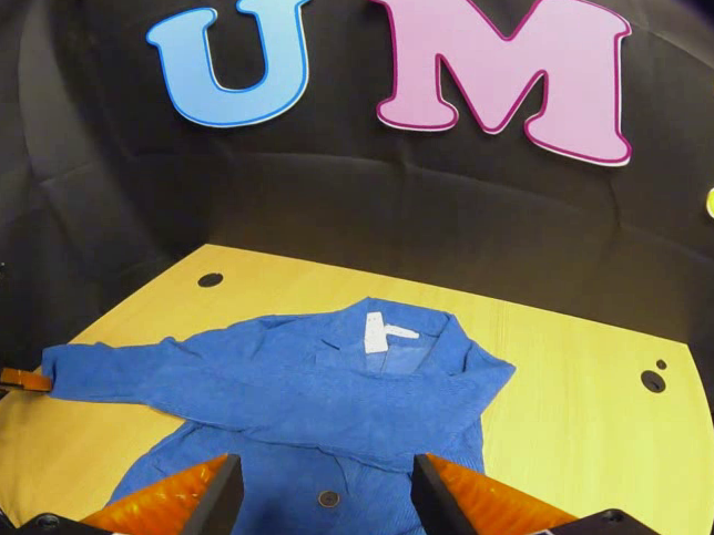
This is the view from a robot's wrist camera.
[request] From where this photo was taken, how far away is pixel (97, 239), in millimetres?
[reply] Its depth is about 759 mm.
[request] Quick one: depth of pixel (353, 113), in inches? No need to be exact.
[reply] Estimated at 20 in.
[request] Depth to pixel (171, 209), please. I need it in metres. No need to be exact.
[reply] The camera is 0.79 m from pixel (171, 209).
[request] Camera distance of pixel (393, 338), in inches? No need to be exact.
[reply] Roughly 21 in.
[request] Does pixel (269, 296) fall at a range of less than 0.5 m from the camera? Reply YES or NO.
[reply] NO
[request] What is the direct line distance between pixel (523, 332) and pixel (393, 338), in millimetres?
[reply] Looks like 230 mm.
